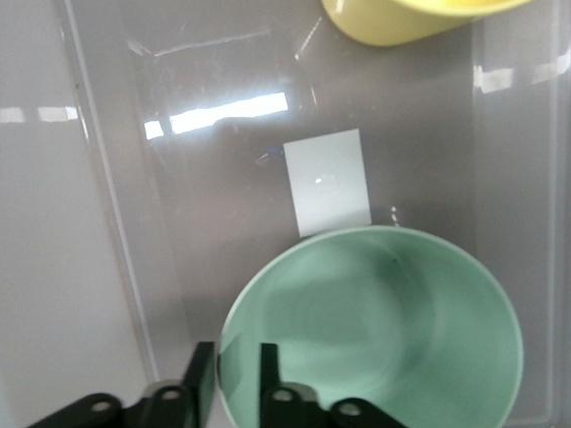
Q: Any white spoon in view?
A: No
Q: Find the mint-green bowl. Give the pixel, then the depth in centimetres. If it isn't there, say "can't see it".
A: (379, 340), 20.4 cm
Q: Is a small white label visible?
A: Yes
